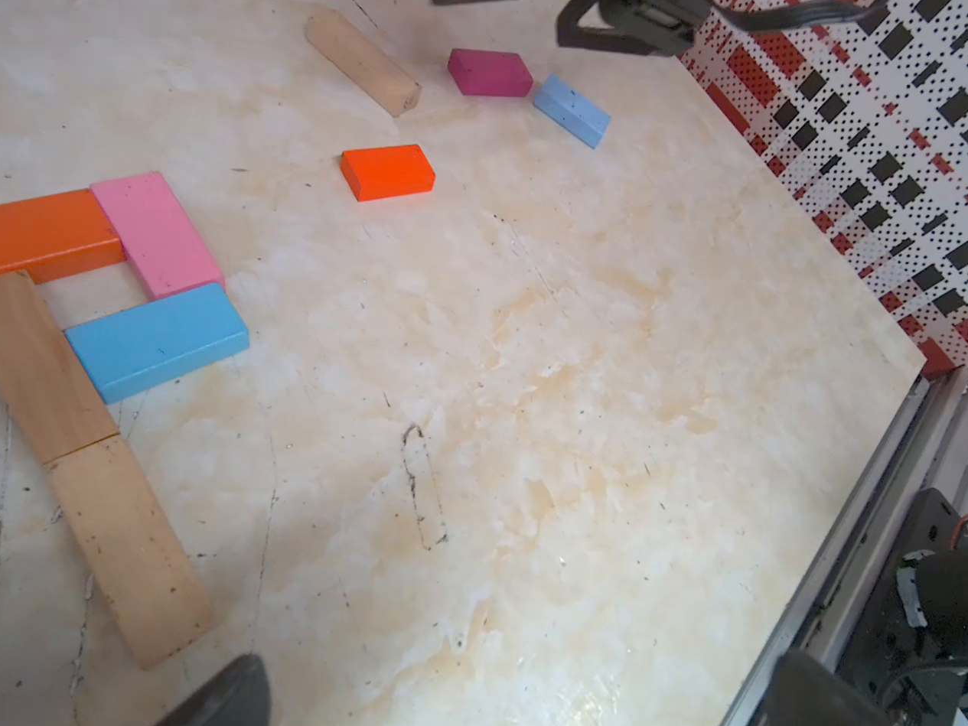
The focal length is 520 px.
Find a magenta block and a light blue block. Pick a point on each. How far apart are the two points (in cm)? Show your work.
Magenta block: at (490, 72), depth ≈ 38.5 cm
Light blue block: at (570, 110), depth ≈ 40.8 cm
Gap in the image plane ≈ 6.4 cm
Depth gap = 40.8 − 38.5 = 2.3 cm
Straight-line distance = √(gap in the image plane² + depth gap²) = √(6.4² + 2.3²) = 6.8 cm
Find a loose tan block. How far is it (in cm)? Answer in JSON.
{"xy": [362, 60], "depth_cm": 33.2}
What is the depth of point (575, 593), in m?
0.25
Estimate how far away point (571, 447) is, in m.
0.29
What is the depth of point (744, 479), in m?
0.34
